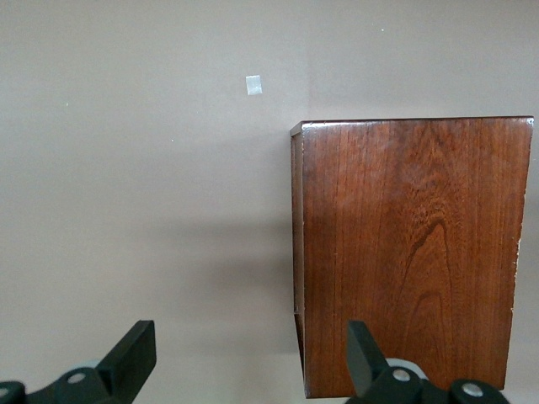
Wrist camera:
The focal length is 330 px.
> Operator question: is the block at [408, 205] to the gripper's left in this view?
no
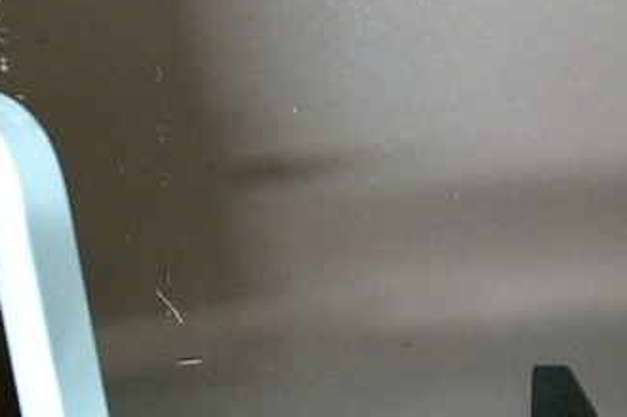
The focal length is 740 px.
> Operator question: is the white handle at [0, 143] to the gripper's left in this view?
yes
